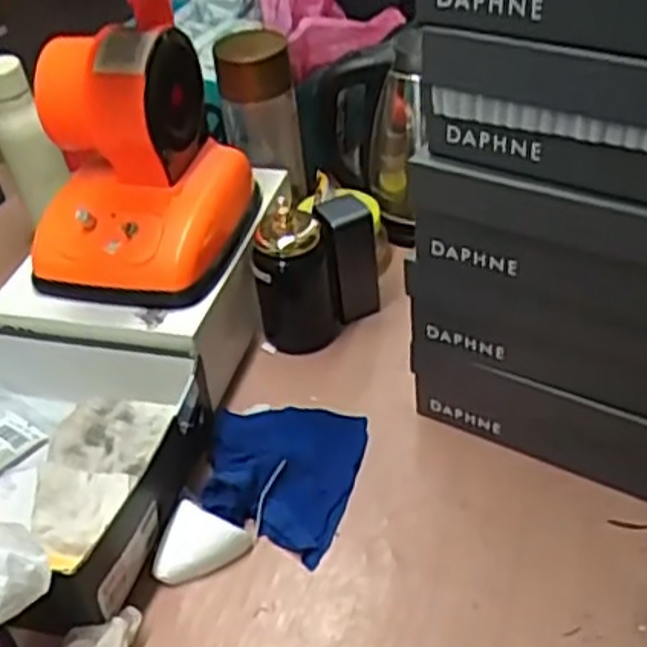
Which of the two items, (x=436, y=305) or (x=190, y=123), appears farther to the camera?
(x=190, y=123)

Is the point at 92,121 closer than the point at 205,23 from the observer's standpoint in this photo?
Yes

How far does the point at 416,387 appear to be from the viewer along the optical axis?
2.830 ft

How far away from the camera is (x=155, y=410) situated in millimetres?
830

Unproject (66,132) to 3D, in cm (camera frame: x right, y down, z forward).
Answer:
(-24.0, -17.7, 86.1)

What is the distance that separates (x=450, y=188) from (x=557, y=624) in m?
0.348

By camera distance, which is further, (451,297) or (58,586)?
(451,297)

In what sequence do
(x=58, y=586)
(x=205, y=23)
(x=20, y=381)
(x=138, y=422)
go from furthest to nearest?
1. (x=205, y=23)
2. (x=20, y=381)
3. (x=138, y=422)
4. (x=58, y=586)

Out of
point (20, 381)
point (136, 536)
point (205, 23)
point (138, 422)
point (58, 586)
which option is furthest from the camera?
point (205, 23)

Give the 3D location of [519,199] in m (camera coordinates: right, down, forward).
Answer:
(0.142, -0.089, 0.662)

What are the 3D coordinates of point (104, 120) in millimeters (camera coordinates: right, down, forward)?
(-196, -181, 827)

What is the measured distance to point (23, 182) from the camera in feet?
3.602

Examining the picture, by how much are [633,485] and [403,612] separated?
230mm

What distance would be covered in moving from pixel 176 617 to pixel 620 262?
43.9cm

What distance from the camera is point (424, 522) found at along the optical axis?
783 mm

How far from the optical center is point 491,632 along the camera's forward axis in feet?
2.274

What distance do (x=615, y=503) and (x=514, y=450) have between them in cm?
10.1

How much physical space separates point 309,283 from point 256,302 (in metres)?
0.058

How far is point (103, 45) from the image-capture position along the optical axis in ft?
2.687

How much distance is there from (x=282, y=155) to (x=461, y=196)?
0.413 m

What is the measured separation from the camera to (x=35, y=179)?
1083 millimetres

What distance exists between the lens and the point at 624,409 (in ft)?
2.387

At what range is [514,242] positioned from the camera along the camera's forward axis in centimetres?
67.9
